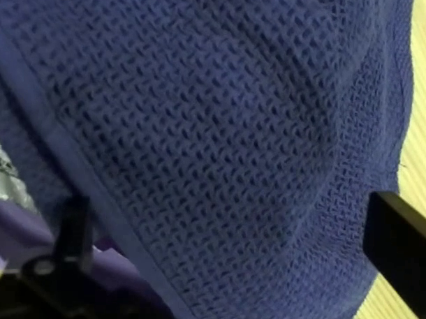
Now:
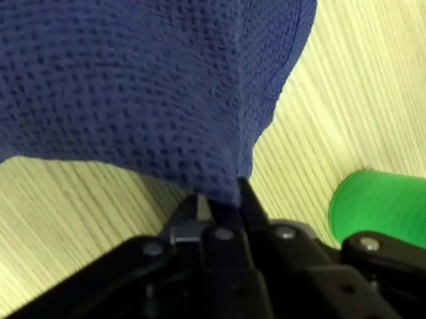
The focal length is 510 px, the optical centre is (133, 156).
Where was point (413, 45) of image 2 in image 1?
out of view
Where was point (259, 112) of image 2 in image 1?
hidden
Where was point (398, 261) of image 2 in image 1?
on the gripper
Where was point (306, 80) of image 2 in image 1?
hidden
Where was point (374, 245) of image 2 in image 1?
on the gripper
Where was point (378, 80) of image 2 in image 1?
out of view
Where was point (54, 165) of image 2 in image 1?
out of view
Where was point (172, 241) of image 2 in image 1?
on the gripper
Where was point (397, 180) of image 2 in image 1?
out of view
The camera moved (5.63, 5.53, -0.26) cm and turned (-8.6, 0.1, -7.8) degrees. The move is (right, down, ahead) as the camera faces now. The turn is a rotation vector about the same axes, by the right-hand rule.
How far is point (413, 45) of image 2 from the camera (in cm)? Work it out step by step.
Match in image 1: out of view, so can't triangulate
Estimated depth ≈ 33.9 cm
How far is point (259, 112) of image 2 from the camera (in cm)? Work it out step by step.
Match in image 1: hidden, so can't triangulate
Estimated depth ≈ 27.9 cm
